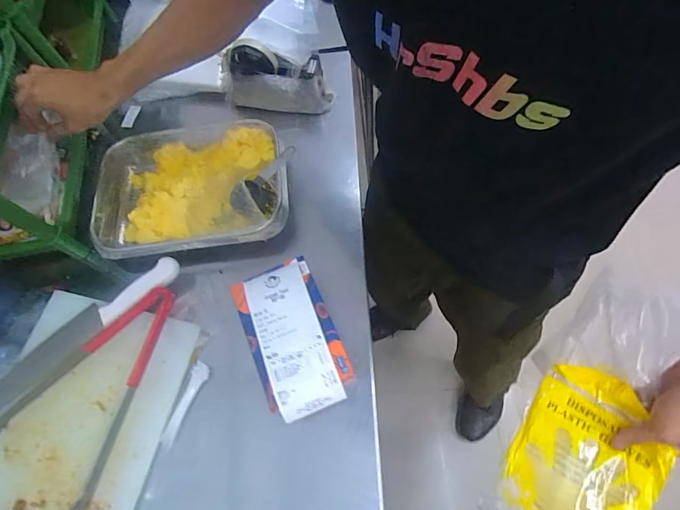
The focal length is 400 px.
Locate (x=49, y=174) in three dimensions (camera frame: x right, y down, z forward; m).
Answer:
(-0.462, -0.128, 0.622)

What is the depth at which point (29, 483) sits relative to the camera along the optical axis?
19.61 inches

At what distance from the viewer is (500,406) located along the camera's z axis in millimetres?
1225

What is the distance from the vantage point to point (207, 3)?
486 millimetres

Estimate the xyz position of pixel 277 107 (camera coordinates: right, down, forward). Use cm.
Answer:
(-10.8, -25.5, 68.2)

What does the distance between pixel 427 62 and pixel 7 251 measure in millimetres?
652

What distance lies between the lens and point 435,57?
282 millimetres

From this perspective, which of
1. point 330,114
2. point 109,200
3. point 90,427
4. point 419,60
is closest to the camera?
point 419,60

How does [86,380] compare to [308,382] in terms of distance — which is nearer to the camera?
[308,382]

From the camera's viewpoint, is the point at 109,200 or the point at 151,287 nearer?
the point at 151,287

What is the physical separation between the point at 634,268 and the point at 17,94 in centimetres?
85.7

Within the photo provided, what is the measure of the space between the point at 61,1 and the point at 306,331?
864 millimetres

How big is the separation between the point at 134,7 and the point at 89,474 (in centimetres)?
87.8

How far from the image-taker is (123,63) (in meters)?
0.541

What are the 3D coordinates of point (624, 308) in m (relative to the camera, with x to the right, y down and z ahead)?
(0.344, 0.065, 0.489)

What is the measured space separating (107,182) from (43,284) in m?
0.228

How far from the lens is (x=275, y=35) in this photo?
31.79 inches

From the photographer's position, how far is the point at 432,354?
135.1 centimetres

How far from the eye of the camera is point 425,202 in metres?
0.535

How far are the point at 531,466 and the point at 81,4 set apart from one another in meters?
1.163

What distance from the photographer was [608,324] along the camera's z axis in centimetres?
50.0

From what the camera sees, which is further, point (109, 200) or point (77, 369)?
point (109, 200)

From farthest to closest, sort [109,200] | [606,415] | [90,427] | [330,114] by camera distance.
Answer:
1. [330,114]
2. [109,200]
3. [90,427]
4. [606,415]
